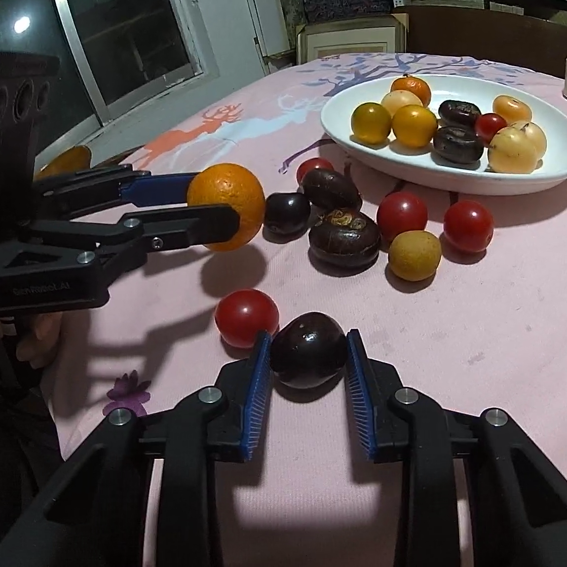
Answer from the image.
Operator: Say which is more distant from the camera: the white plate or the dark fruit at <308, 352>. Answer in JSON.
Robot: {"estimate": "white plate"}
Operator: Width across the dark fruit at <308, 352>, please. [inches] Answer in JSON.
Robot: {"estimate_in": 1.3}
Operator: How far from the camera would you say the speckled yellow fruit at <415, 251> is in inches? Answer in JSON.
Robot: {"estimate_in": 5.6}
